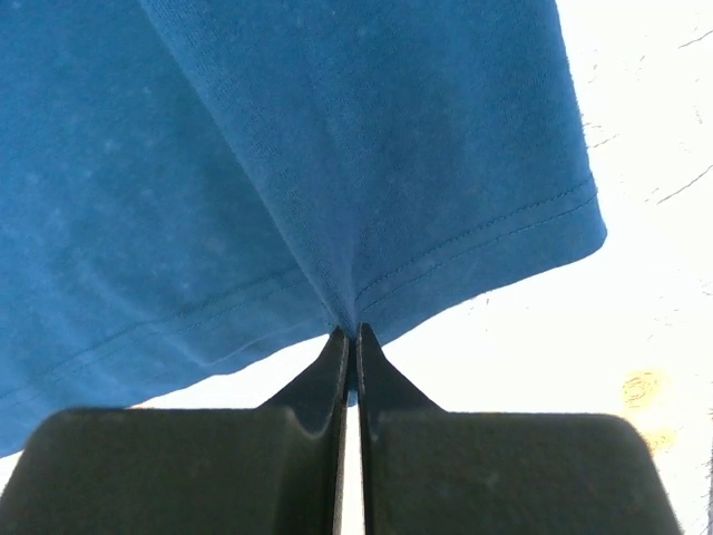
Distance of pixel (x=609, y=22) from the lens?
5.0 in.
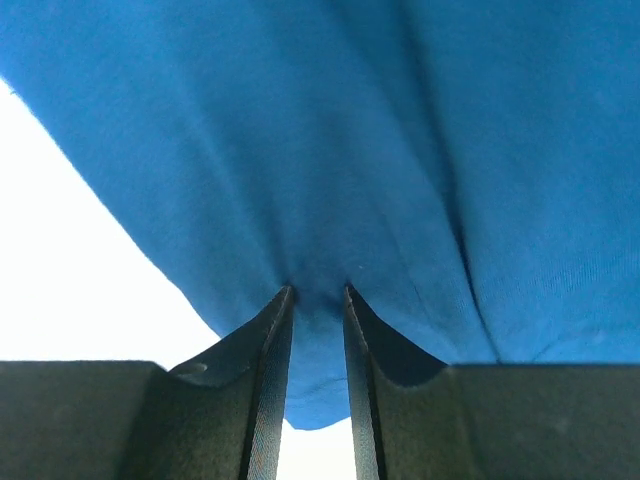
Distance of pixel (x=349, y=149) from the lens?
4.7 in.
